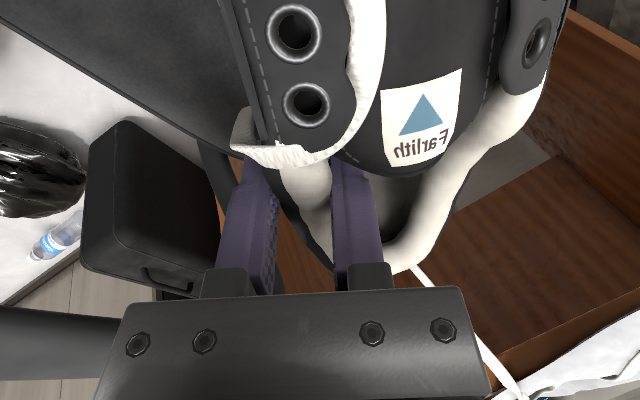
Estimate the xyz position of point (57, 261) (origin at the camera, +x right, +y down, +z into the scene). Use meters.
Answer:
(-0.788, 0.185, 1.044)

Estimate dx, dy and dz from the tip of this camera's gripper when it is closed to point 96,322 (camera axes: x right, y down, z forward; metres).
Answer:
(-0.104, 0.077, 0.041)

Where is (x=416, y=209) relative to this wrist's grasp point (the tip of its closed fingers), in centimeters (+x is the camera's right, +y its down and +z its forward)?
(4.7, 2.1, 2.0)

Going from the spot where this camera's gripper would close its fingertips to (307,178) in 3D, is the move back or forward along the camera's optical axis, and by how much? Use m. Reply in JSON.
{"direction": "back", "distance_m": 0.043}

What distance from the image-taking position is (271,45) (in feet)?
0.21

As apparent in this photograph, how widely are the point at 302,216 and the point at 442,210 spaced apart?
6.1 centimetres

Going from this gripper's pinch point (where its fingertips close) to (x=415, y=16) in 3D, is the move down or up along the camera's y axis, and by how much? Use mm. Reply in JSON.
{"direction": "up", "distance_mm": 19}

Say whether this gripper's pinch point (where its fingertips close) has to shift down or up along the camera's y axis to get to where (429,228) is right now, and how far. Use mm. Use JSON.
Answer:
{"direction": "down", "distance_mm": 29}

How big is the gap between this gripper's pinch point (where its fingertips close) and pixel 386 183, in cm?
7.0

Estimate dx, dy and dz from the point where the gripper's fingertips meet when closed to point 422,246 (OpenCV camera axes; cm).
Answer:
(5.1, 3.7, 2.5)

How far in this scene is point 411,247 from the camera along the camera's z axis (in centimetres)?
15.5

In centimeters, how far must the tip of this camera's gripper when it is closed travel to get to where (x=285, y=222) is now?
77.6

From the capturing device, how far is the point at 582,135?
789mm

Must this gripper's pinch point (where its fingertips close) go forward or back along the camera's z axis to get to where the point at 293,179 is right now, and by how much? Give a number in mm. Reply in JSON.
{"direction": "back", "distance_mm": 43}

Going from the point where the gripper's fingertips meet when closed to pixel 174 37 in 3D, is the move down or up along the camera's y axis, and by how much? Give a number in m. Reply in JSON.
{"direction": "up", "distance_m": 0.102}

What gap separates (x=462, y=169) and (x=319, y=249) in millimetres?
63

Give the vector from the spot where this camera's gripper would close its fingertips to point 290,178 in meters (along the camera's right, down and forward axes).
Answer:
(-0.002, 0.011, -0.043)

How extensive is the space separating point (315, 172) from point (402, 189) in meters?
0.10

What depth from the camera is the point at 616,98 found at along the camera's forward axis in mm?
625

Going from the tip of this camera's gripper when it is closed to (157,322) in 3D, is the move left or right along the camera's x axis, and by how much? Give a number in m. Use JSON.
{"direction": "left", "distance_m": 0.027}
